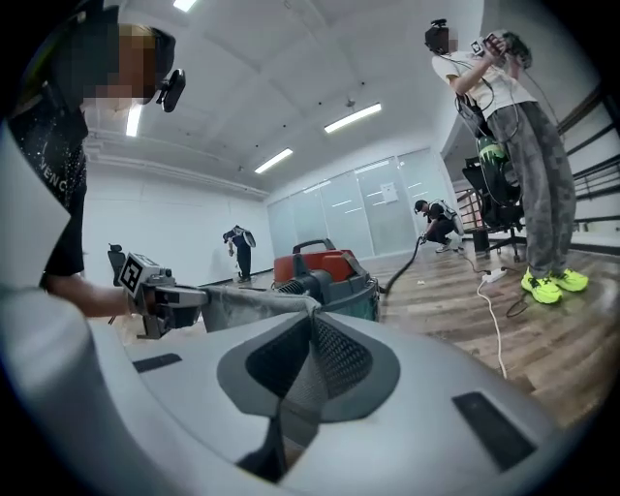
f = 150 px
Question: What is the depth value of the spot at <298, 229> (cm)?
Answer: 477.1 cm

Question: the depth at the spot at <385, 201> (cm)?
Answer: 342.6 cm

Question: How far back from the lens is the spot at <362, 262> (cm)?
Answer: 342.2 cm

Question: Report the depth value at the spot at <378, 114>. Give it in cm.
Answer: 300.1 cm

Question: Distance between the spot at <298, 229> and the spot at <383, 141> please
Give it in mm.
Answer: 3609 mm

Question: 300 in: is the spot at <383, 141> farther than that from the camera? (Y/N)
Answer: N

